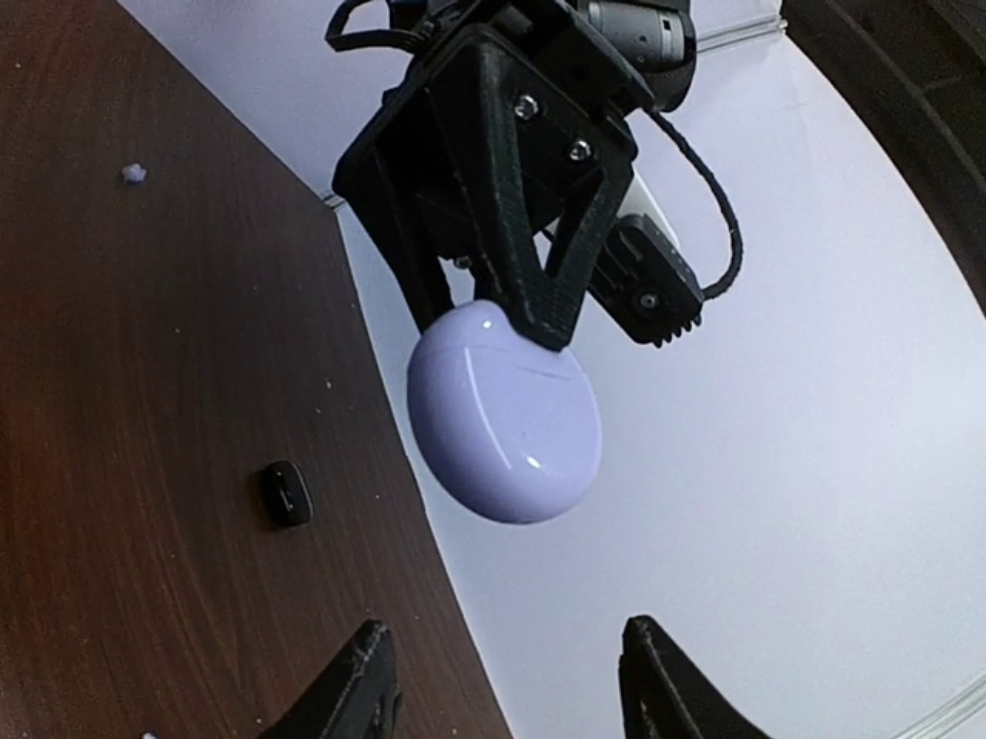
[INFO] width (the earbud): 4.3 cm
